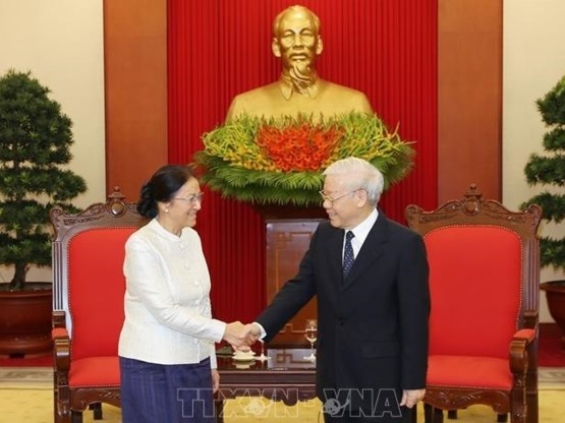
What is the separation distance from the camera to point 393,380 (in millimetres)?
2777

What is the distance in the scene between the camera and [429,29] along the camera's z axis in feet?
22.3

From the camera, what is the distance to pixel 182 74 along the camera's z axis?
22.8ft

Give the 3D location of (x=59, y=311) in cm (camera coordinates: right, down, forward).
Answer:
(-101, 45, 426)

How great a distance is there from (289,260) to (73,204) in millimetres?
2609

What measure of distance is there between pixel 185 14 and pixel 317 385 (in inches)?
179

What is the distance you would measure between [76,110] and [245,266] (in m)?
1.75

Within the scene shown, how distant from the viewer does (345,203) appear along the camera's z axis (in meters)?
2.80

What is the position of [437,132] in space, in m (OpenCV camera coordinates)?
(1.11, -0.57, 6.75)

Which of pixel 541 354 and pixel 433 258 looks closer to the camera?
pixel 433 258

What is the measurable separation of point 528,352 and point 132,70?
3.88 metres

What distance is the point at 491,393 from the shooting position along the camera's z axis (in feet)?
12.4

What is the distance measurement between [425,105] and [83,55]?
259cm

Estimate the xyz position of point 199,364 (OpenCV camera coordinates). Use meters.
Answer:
(-0.26, 0.47, 2.92)

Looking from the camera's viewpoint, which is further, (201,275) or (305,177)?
(305,177)

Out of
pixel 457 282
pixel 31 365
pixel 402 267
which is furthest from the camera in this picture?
pixel 31 365

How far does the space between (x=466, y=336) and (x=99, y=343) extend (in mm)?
1673

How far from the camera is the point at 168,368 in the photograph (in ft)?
9.23

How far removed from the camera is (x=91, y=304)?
4.34 metres

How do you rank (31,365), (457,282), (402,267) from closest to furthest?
(402,267), (457,282), (31,365)

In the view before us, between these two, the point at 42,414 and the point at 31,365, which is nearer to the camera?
the point at 42,414

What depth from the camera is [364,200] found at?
9.23 ft

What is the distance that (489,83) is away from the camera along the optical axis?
21.8 feet
